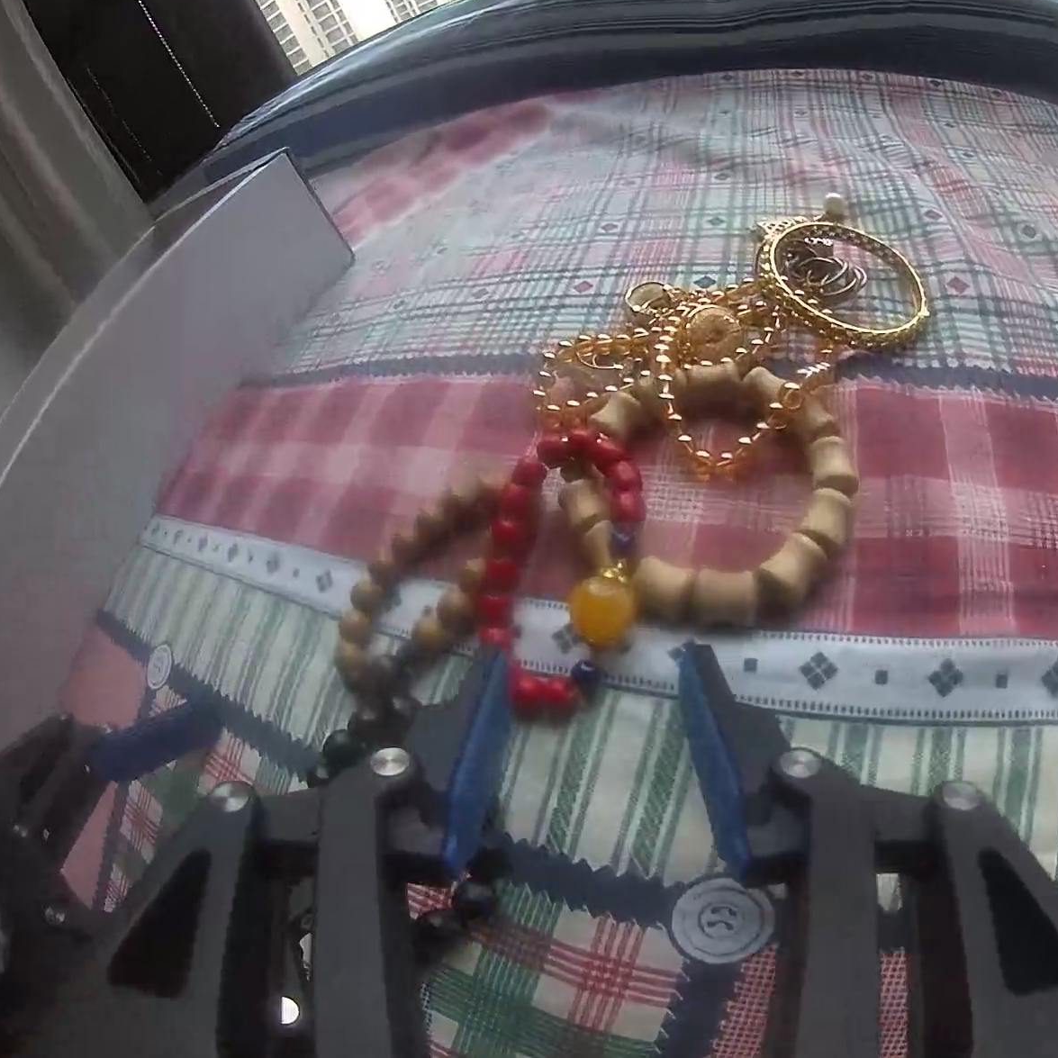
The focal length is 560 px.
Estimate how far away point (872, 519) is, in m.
0.14
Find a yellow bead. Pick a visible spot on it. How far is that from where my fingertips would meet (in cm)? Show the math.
Where the fingertips would meet: pixel (596, 662), depth ≈ 12.9 cm
Yellow bead: pixel (600, 604), depth ≈ 13.0 cm
Ahead = object depth - fingertip depth = 13.0 - 12.9 = 0.1 cm
Right of the fingertips ≈ 0.1 cm
Down from the fingertips ≈ -1.4 cm
Distance = √(ahead² + right² + down²) = √(0.1² + 0.1² + (-1.4)²) = 1.4 cm
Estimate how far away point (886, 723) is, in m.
0.11
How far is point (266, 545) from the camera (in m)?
0.20
